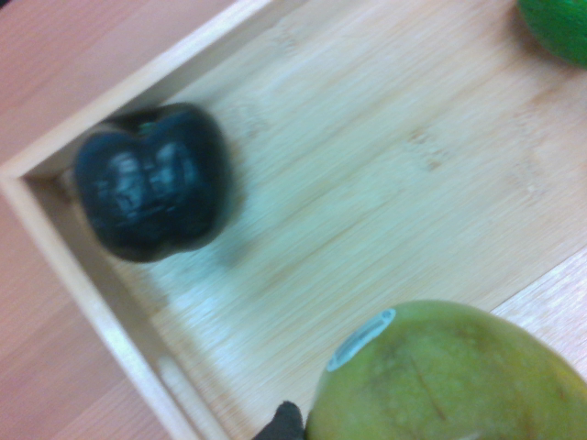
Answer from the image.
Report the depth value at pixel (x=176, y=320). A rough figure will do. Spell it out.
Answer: Twenty-three centimetres
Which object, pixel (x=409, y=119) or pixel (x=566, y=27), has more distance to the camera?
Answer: Pixel (x=409, y=119)
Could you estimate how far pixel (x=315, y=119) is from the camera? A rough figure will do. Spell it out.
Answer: Twenty-three centimetres
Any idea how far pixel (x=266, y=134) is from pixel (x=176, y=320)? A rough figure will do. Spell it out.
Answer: Nine centimetres
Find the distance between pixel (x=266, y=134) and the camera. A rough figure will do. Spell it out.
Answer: Twenty-three centimetres
